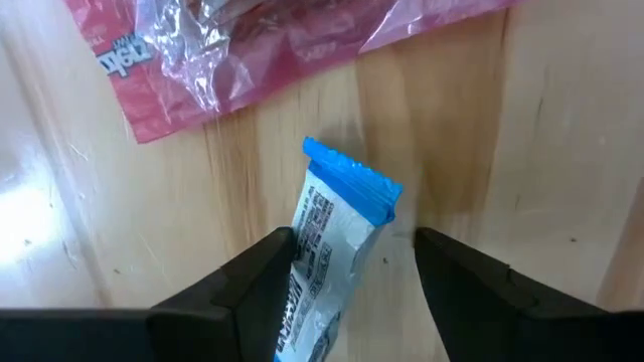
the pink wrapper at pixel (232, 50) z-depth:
3 inches
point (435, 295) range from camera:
4 inches
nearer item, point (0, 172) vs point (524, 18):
point (524, 18)
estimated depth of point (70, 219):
5 inches
